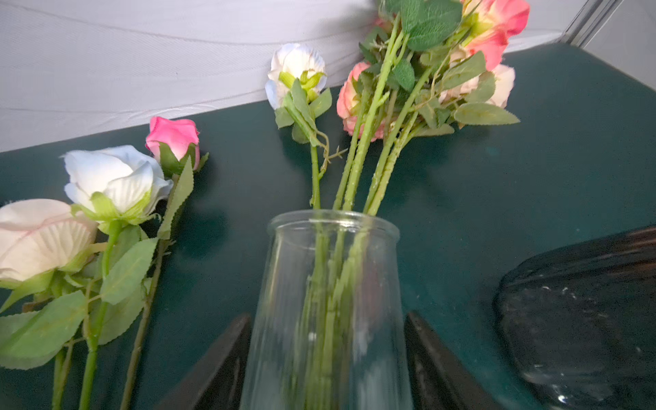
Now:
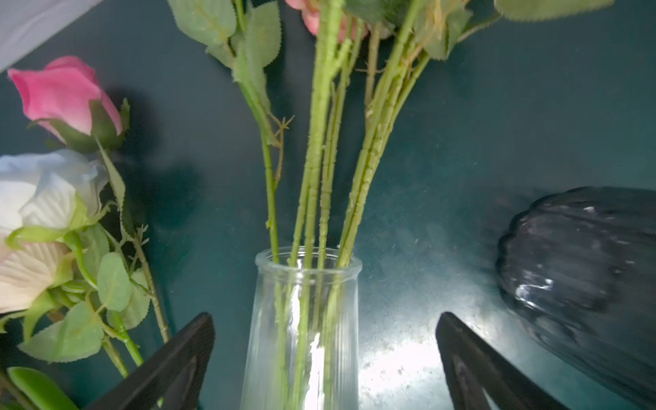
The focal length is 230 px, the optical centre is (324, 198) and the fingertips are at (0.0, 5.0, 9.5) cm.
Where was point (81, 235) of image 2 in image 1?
[119, 231]
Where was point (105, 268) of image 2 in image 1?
[128, 256]
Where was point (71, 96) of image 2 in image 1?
[181, 137]
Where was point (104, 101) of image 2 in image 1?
[196, 148]
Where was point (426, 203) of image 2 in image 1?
[424, 263]
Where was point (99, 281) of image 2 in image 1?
[112, 271]
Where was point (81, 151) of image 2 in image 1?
[164, 172]
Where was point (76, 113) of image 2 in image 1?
[178, 146]
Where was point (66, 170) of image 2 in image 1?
[155, 171]
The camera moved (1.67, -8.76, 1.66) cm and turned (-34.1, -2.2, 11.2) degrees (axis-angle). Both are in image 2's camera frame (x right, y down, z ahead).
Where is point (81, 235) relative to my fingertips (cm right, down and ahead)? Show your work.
In image 1: (119, 231)
Lens distortion: small
Without the rotation = (119, 231) rotated by (34.1, 2.2, -11.2) degrees = (123, 130)
Shift in y = 130 - 235 = -105 px
Pixels from centre = 130 - 198 = -68 px
Depth = (focal length * move down - pixels from centre * move ahead) / shift = (230 * (-8.76) - (-68) * 1.66) / (-105) = (-2014.8 - (-112.88)) / (-105) = -1901.92 / (-105) = 18.1 cm
Right of the camera ≈ -19.2 cm
Down from the camera ≈ 2.7 cm
Offset = (right, down, depth) - fingertips = (-19.2, 2.7, 18.1) - (0.0, 5.0, 9.5) = (-19.2, -2.3, 8.6) cm
Between the fingers? no
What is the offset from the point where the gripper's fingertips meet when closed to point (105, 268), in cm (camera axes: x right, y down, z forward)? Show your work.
In image 1: (128, 256)
Lens distortion: small
Without the rotation = (128, 256) rotated by (34.1, 2.2, -11.2) degrees = (146, 152)
Shift in y = 152 - 268 = -116 px
Pixels from centre = 152 - 198 = -46 px
Depth = (focal length * move down - pixels from centre * move ahead) / shift = (230 * (-8.76) - (-46) * 1.66) / (-116) = (-2014.8 - (-76.36)) / (-116) = -1938.44 / (-116) = 16.7 cm
Right of the camera ≈ -16.0 cm
Down from the camera ≈ 4.7 cm
Offset = (right, down, depth) - fingertips = (-16.0, 4.7, 16.7) - (0.0, 5.0, 9.5) = (-16.0, -0.3, 7.2) cm
Between the fingers? no
